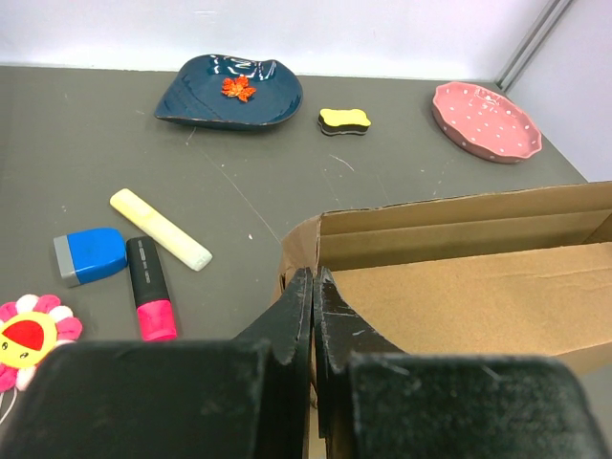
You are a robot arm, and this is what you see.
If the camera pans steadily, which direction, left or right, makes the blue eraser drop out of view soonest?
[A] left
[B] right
B
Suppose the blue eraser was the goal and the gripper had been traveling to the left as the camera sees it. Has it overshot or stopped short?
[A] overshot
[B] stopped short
B
